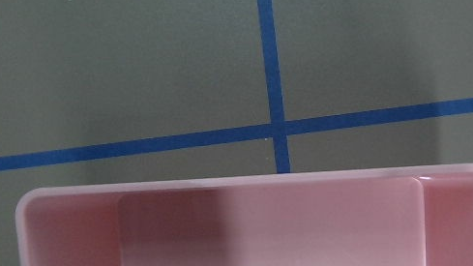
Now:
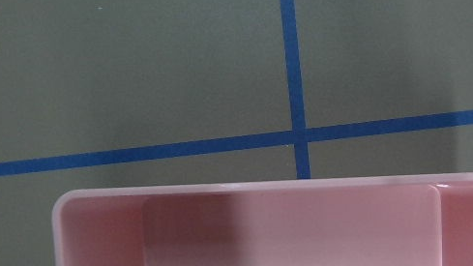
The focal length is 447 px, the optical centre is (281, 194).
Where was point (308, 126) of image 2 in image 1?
[286, 118]
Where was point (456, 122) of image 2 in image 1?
[439, 112]
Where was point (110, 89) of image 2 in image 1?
[82, 83]
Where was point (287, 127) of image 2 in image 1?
[266, 120]
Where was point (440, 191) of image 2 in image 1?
[423, 183]
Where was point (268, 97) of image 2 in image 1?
[245, 89]
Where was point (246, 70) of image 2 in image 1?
[222, 61]
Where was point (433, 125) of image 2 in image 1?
[415, 116]
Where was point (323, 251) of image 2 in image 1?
[304, 246]
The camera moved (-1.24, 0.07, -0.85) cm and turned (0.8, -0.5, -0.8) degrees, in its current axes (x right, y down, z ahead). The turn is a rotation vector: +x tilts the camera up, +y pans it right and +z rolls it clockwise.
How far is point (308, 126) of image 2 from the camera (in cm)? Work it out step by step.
Match in image 1: (286, 118)
Lens distortion: small
Without the rotation = (286, 118) rotated by (-0.8, 0.5, 0.8) degrees = (291, 125)
Shift in x = 291 - 308 = -17 px
Pixels from centre = 291 - 281 = 10 px
Depth = (focal length · move right - pixels from centre · move ahead) / shift = (447 · (-1.24) - 10 · (-0.85)) / (-17) = (-554.28 - (-8.5)) / (-17) = -545.78 / (-17) = 32.1 cm
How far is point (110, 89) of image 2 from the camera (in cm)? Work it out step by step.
Match in image 1: (82, 83)
Lens distortion: small
Without the rotation = (82, 83) rotated by (-0.8, 0.5, 0.8) degrees = (89, 87)
Shift in x = 89 - 110 = -21 px
Pixels from centre = 89 - 281 = -192 px
Depth = (focal length · move right - pixels from centre · move ahead) / shift = (447 · (-1.24) - (-192) · (-0.85)) / (-21) = (-554.28 - 163.2) / (-21) = -717.48 / (-21) = 34.2 cm
